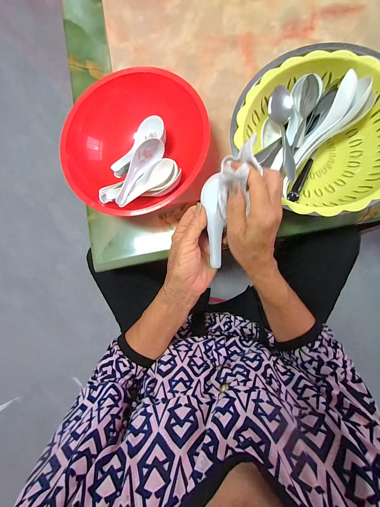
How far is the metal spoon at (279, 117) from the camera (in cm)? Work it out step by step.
Edge pixels: (281, 85), (284, 177)
Actual size across the line of sight: about 14.4 cm
Size in the image = sqrt((284 - 281)^2 + (177 - 85)^2) = 92 px
Focal length: about 220 px
Distance = focal length * actual size / size in the image = 220 * 14.4 / 92 = 34.4 cm
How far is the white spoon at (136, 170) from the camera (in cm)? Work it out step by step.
Edge pixels: (163, 142), (115, 201)
Actual size across the line of sight: about 12.8 cm
Size in the image = sqrt((163 - 115)^2 + (201 - 142)^2) = 76 px
Distance = focal length * actual size / size in the image = 220 * 12.8 / 76 = 37.1 cm
